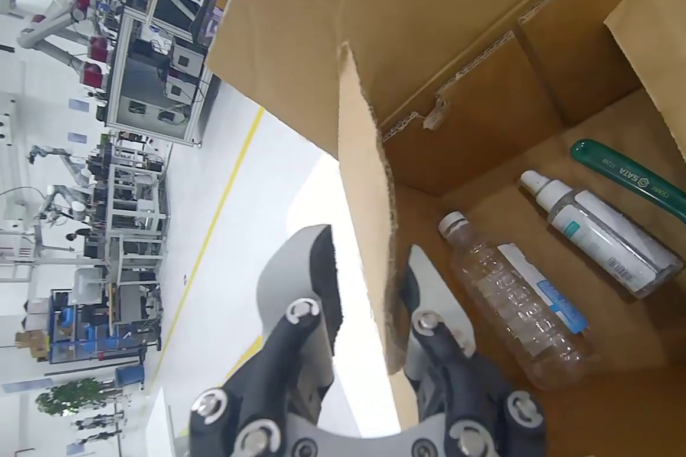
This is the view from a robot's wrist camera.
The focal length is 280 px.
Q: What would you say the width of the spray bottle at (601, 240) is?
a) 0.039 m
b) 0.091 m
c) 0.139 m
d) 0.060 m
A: a
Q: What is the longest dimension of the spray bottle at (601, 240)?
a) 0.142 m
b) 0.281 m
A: a
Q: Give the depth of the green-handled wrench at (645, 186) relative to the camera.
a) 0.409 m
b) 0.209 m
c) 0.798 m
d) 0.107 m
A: b
